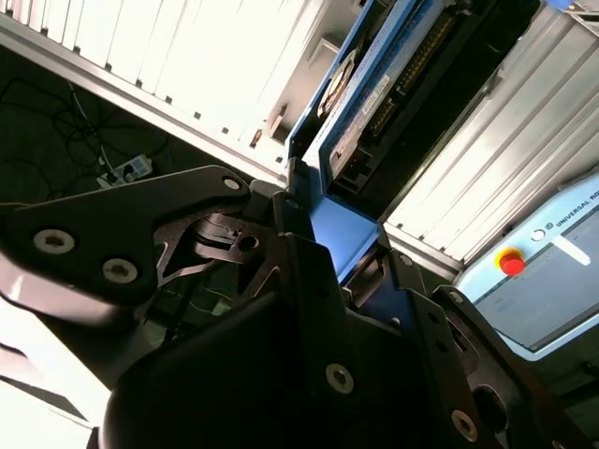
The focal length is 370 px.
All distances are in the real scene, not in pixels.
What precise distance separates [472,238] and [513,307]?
129mm

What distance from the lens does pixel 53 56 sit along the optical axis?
0.448 meters

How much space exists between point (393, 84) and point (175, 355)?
0.103 m

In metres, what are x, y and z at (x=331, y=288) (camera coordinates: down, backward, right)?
(0.015, -0.087, 0.008)

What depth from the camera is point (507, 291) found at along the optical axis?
545 mm

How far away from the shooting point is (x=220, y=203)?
10.2 cm

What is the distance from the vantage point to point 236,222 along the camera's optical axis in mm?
107

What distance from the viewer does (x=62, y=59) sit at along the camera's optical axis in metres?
0.450

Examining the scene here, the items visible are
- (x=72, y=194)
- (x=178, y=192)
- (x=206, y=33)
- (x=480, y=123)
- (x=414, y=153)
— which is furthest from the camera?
(x=72, y=194)

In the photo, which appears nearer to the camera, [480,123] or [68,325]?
[68,325]

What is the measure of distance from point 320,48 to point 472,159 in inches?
9.63

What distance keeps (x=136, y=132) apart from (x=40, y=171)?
452 millimetres

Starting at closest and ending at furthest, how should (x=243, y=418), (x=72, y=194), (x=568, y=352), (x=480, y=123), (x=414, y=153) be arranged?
(x=243, y=418) → (x=414, y=153) → (x=480, y=123) → (x=72, y=194) → (x=568, y=352)

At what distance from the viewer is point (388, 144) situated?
0.412 feet

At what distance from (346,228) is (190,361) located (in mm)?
79

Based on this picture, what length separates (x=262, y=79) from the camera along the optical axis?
1.470 ft

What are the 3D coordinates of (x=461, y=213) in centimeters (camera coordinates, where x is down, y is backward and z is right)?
(-1.3, -52.4, 23.2)

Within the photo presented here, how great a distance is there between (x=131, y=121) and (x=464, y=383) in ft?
4.829

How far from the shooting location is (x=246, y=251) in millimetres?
112

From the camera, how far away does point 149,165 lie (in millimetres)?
1414

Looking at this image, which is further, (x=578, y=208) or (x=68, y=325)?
(x=578, y=208)

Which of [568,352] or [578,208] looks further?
[568,352]

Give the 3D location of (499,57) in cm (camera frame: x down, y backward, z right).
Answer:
(-4.9, -10.8, 5.9)
